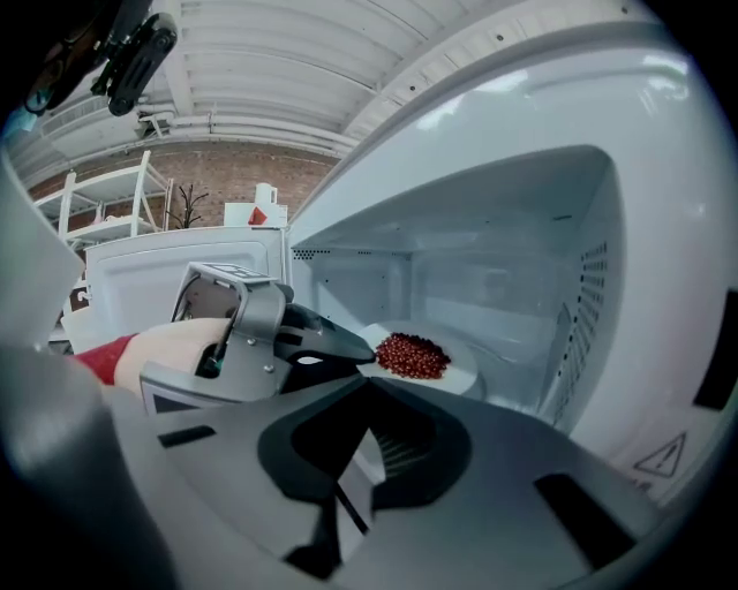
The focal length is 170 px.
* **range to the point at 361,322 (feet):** 1.1
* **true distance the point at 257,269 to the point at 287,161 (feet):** 7.7
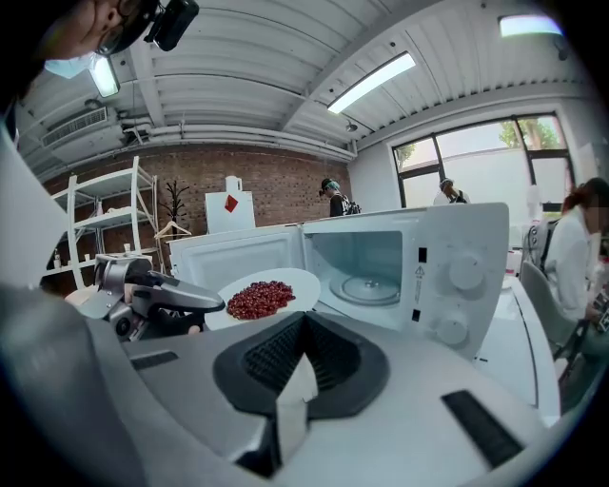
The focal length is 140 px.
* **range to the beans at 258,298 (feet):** 0.6
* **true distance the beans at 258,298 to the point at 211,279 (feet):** 0.7
